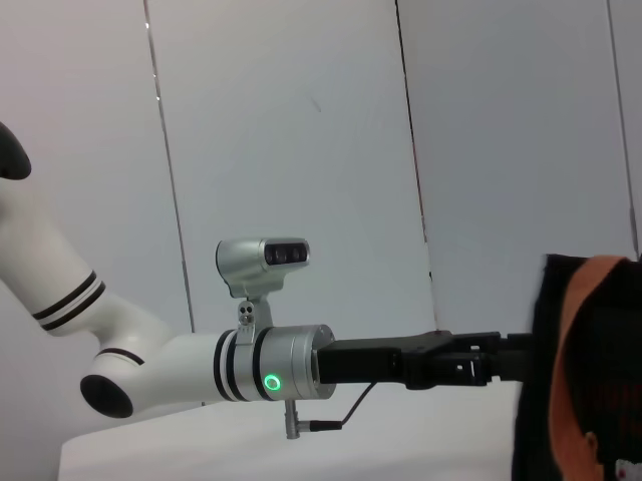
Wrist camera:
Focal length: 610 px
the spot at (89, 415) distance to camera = 80.6 cm.
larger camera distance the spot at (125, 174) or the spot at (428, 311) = The spot at (428, 311).
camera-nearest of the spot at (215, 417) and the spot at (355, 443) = The spot at (355, 443).
